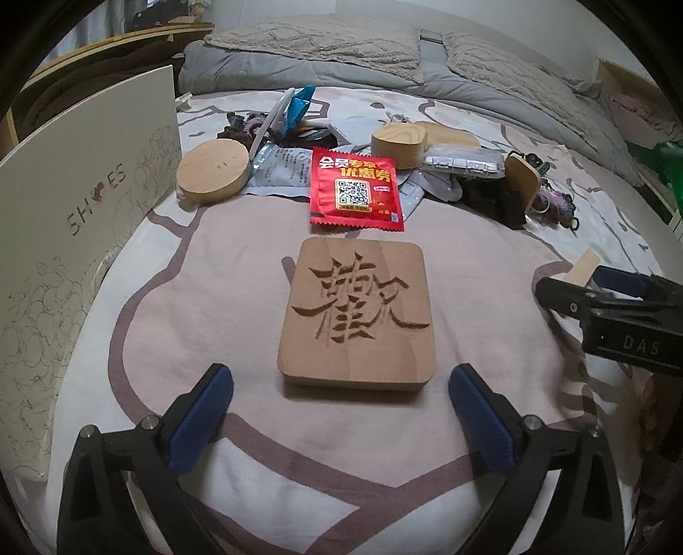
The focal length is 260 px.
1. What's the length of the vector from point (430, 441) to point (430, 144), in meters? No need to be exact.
0.24
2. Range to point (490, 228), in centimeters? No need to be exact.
18
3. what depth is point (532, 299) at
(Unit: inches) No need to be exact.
5
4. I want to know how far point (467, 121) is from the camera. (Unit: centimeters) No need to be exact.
37
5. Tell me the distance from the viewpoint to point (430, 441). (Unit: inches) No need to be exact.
3
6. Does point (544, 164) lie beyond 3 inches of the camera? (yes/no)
Yes
